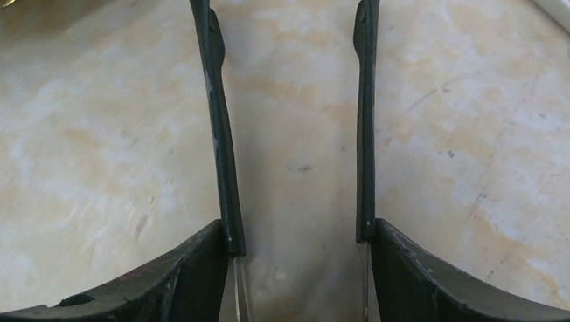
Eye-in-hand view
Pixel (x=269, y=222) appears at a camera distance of 0.155 m.
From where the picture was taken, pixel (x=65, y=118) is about 0.176 m away.
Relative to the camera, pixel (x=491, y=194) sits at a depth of 0.154 m.
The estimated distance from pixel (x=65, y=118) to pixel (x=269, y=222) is 0.104 m.
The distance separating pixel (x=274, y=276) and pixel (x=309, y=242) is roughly 0.019 m.
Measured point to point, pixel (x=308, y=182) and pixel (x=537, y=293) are 0.101 m apart.
